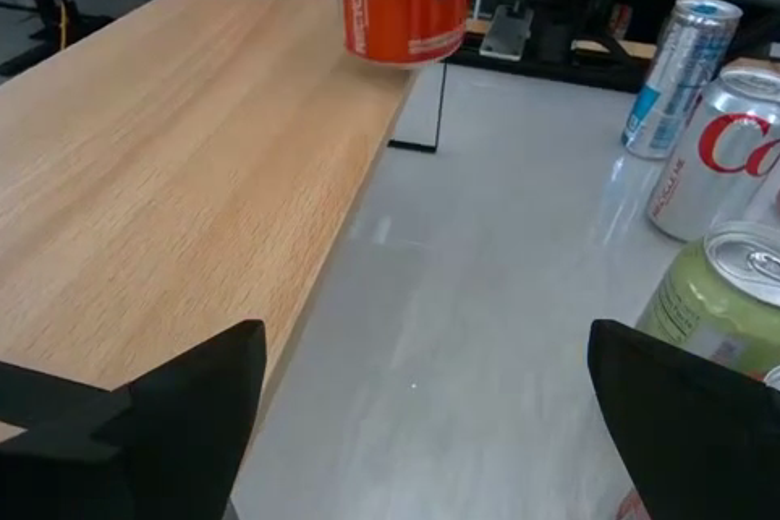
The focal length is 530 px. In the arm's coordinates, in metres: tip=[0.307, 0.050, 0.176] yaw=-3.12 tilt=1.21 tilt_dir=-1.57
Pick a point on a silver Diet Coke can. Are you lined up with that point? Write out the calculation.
Silver Diet Coke can: pixel (745, 123)
Where the gripper would land if lowered straight down: (407, 426)
Offset right in the picture ≈ 0.241 m
Offset up in the picture ≈ 0.245 m
Picture right, in the arm's axes = (cos(yaw), sin(yaw)) = (cos(-3.12), sin(-3.12)) = (-1.000, -0.022)
Picture up, in the arm's axes = (-sin(yaw), cos(yaw)) = (0.022, -1.000)
Move = offset right * picture right + offset up * picture up = 0.241 * (-1.000, -0.022) + 0.245 * (0.022, -1.000) = (-0.236, -0.250) m
Goal = tip + move = (0.307, 0.050) + (-0.236, -0.250) = (0.071, -0.200) m
Distance to move = sqrt((-0.236)^2 + (-0.250)^2) = 0.344 m
Lined up (within 0.02 m)? 0.344 >= 0.02, so no
